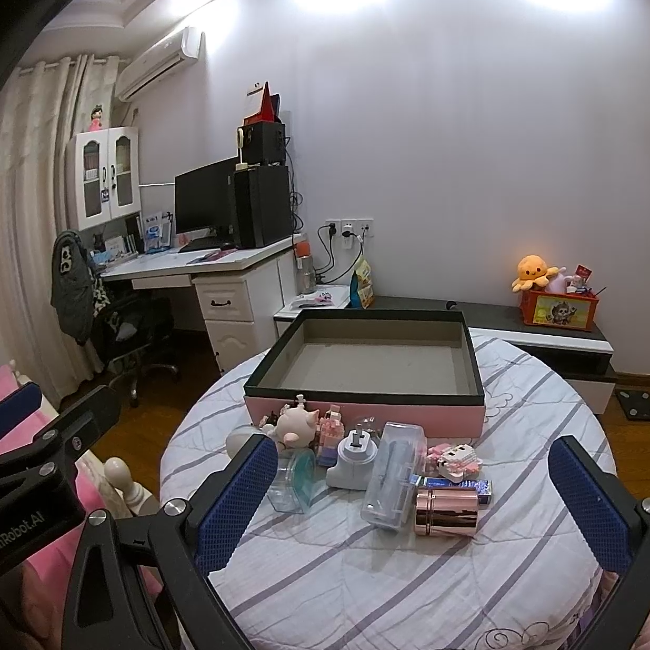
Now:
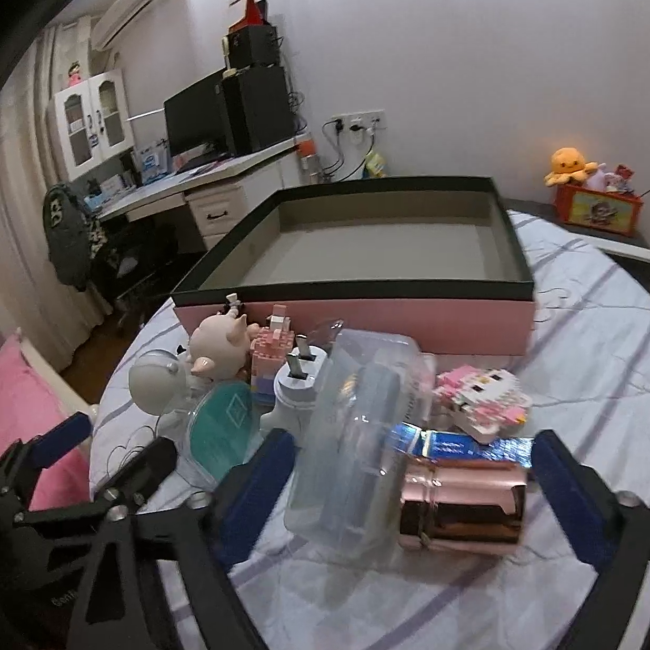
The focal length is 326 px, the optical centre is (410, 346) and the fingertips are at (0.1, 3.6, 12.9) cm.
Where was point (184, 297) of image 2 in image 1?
[255, 391]
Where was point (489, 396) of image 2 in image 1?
[458, 457]
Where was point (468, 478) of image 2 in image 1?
[451, 494]
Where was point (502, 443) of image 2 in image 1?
[466, 482]
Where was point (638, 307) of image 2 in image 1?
[561, 401]
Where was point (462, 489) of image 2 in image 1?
[448, 500]
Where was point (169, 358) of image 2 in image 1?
[260, 432]
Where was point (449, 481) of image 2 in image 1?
[440, 496]
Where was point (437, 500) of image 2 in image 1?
[434, 507]
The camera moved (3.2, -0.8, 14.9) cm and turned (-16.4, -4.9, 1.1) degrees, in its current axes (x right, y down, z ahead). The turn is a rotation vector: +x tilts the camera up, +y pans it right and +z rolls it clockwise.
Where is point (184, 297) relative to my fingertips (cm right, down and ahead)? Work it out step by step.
Same point in image 1: (255, 391)
Lens distortion: too large to triangulate
Estimated depth ≈ 21.4 cm
Right of the camera ≈ -18.3 cm
Down from the camera ≈ -4.0 cm
From the fingertips = (right, down, depth) − fingertips = (-18.3, -4.0, 21.4) − (0.1, 3.6, 12.9) = (-18.4, -7.6, 8.5) cm
If I closed now, would that point be between the fingertips? no
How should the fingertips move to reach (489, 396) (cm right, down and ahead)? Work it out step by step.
Same point in image 1: (458, 457)
Lens distortion: too large to triangulate
Estimated depth ≈ 16.5 cm
Right of the camera = (x − centre x) × depth ÷ focal length = (489 − 410) × 16.5 ÷ 326 = 4.0 cm
Down from the camera = (y − centre y) × depth ÷ focal length = (396 − 346) × 16.5 ÷ 326 = 2.5 cm
From the fingertips = (right, down, depth) − fingertips = (4.0, 2.5, 16.5) − (0.1, 3.6, 12.9) = (3.9, -1.1, 3.6) cm
If I closed now, would that point be between the fingertips? no
